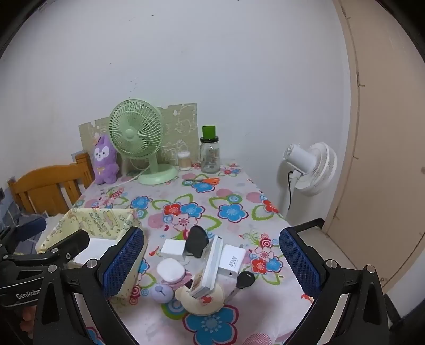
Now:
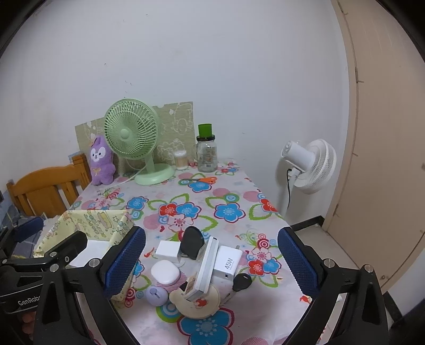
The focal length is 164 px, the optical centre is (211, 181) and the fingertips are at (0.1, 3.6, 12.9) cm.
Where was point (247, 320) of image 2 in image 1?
[251, 316]
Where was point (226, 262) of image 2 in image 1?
[230, 260]
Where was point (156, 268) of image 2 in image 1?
[161, 266]
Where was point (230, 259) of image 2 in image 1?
[234, 258]
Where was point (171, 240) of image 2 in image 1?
[176, 239]
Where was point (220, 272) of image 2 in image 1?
[224, 270]
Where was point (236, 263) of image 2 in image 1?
[240, 261]
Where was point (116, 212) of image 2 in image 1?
[122, 211]
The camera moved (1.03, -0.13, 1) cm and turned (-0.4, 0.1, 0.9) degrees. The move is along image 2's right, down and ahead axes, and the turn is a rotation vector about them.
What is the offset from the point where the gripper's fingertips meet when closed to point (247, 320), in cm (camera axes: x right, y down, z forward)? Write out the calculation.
In image 1: (251, 316)
Lens distortion: too large to triangulate
Estimated depth ≈ 17.8 cm
Right of the camera ≈ 5.6 cm
Down from the camera ≈ 21.2 cm
From the fingertips = (right, down, depth) - fingertips = (5.6, 21.2, 17.8) - (0.1, 3.6, 12.9) = (5.5, 17.6, 4.9) cm
Between the fingers? no
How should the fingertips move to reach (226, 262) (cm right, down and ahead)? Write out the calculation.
In image 1: (230, 260)
Lens distortion: small
Corrected for the turn = (230, 260) rotated by (0.4, -0.1, -0.9) degrees = (231, 258)
Parallax in x = 231 - 226 = 5 px, too small to triangulate
Estimated depth ≈ 26.2 cm
Right of the camera ≈ 2.6 cm
Down from the camera ≈ 14.1 cm
From the fingertips = (right, down, depth) - fingertips = (2.6, 14.1, 26.2) - (0.1, 3.6, 12.9) = (2.5, 10.5, 13.3) cm
Between the fingers? no
